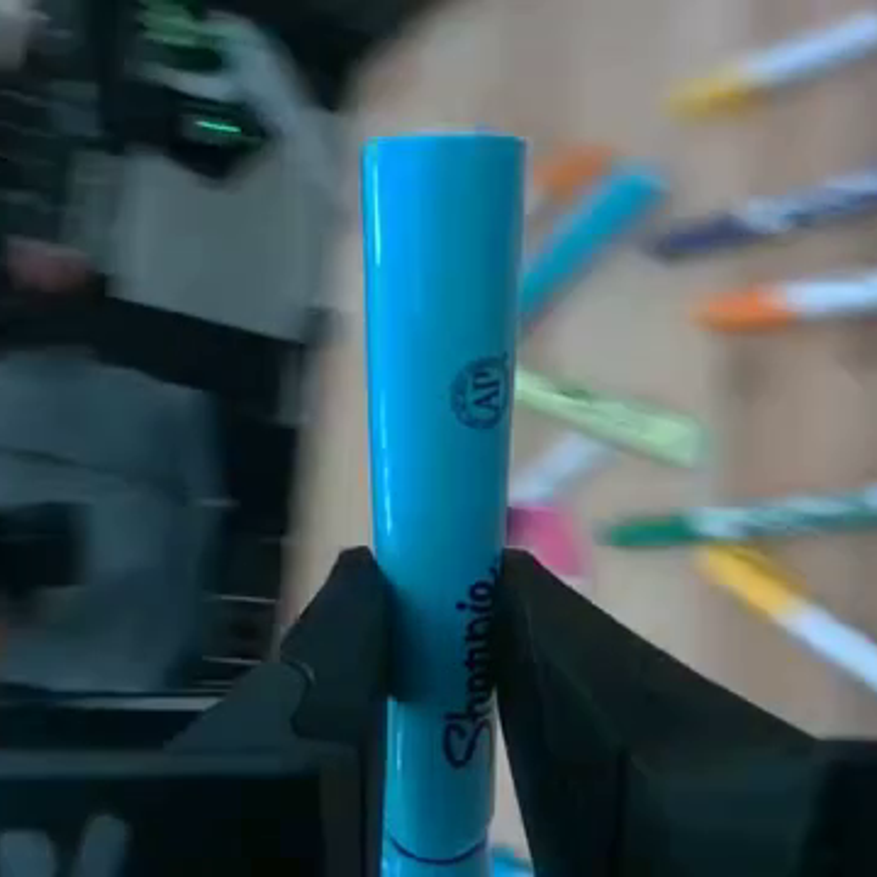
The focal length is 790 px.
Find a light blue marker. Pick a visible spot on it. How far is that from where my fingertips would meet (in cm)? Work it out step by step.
Where the fingertips would meet: at (437, 575), depth ≈ 10.9 cm
Light blue marker: at (442, 179), depth ≈ 8.2 cm
Forward = object depth − fingertip depth = 8.2 − 10.9 = -2.7 cm
Right of the fingertips ≈ -0.2 cm
Down from the fingertips ≈ -4.6 cm
Total distance = √(forward² + right² + down²) = √((-2.7)² + (-0.2)² + (-4.6)²) = 5.3 cm
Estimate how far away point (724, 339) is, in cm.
29.6
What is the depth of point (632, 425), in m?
0.325
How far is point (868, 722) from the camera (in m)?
0.232
